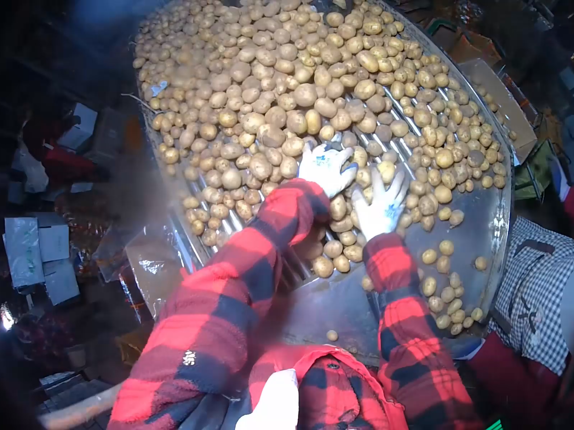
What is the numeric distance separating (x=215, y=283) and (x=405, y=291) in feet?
0.961

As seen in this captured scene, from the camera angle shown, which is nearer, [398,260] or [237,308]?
[237,308]

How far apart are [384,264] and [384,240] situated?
4.5cm

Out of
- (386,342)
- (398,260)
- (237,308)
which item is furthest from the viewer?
(398,260)

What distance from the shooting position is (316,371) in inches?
8.42

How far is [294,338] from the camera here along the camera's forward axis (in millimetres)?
533

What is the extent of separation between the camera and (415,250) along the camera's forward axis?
1.655ft

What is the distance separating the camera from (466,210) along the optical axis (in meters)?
0.468

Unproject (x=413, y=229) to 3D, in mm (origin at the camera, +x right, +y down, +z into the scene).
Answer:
(319, 38, 494)

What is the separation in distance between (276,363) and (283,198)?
0.247 meters

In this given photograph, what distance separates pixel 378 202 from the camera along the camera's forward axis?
0.426 metres

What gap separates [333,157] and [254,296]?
0.307 meters

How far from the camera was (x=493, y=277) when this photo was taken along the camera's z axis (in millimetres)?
422

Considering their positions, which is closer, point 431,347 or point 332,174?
point 431,347

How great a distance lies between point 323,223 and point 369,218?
123 millimetres

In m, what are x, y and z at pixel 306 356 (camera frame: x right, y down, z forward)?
(0.020, 0.168, 0.221)

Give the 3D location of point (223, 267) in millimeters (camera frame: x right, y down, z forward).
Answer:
(-78, 64, 256)

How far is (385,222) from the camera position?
416 millimetres

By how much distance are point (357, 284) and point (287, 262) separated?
0.187m

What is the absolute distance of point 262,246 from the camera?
30.6 centimetres

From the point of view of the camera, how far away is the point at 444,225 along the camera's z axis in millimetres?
482

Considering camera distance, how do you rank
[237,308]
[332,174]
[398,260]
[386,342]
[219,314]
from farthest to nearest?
[332,174], [398,260], [386,342], [237,308], [219,314]

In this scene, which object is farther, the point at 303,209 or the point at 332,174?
the point at 332,174
